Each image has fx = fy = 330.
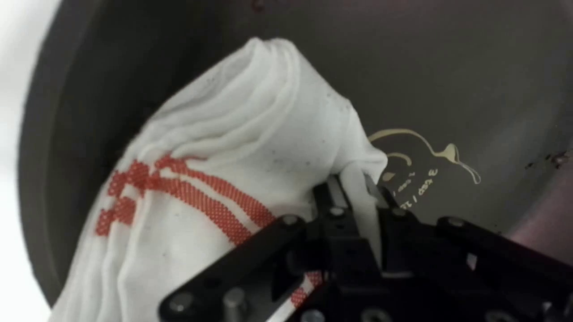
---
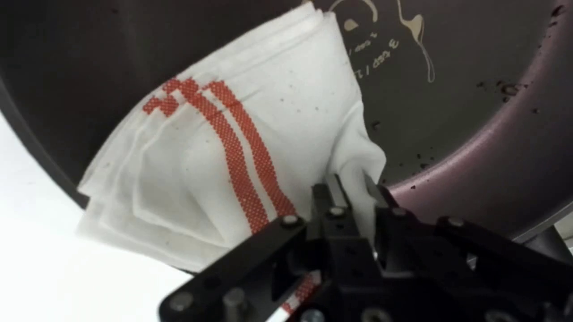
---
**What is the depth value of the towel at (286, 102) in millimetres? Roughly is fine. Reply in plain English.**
The depth at the towel at (286, 102) is 162 mm.

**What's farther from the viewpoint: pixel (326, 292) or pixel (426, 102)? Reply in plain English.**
Of pixel (326, 292) and pixel (426, 102), the camera is farther from pixel (426, 102).

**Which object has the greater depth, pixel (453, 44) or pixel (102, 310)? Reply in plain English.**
Of pixel (453, 44) and pixel (102, 310), the one with the larger depth is pixel (102, 310).

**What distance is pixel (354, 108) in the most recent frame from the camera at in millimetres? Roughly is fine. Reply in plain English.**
Relative to the camera, pixel (354, 108) in the most recent frame sits at a depth of 170 mm.

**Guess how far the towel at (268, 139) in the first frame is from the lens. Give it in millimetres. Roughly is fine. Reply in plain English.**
From where the picture was taken, the towel at (268, 139) in the first frame is about 144 mm away.

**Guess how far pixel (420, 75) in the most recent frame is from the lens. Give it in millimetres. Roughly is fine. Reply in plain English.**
Along the camera's viewing axis, pixel (420, 75) in the most recent frame is 194 mm out.

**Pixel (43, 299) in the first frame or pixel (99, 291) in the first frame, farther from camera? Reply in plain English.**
Out of pixel (43, 299) in the first frame and pixel (99, 291) in the first frame, the one further from the camera is pixel (43, 299) in the first frame.

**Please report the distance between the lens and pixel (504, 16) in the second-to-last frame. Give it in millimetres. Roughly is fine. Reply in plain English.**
The distance from the camera to pixel (504, 16) in the second-to-last frame is 148 mm.

